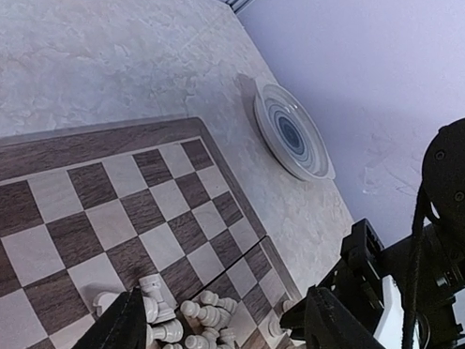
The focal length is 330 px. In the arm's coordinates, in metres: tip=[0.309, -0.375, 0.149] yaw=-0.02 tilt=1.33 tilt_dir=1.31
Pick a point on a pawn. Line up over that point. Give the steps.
Pawn: pixel (210, 298)
Where the gripper would land: (67, 339)
Offset right in the picture ≈ 0.087 m
Offset up in the picture ≈ 0.046 m
Picture right, in the arm's axes = (cos(yaw), sin(yaw)) = (cos(-0.02), sin(-0.02)) = (1.000, -0.020)
Picture up, in the arm's axes = (-sin(yaw), cos(yaw)) = (0.020, 1.000)
Move = offset right × picture right + offset up × picture up = 0.087 × (1.000, -0.020) + 0.046 × (0.020, 1.000) = (0.088, 0.044) m
Goal = tip + move = (0.309, -0.375) + (0.088, 0.044) = (0.397, -0.331) m
Length of the move = √(0.088² + 0.044²) = 0.098 m
Lined up before the move (within 0.02 m)? 0.098 ≥ 0.02, so no
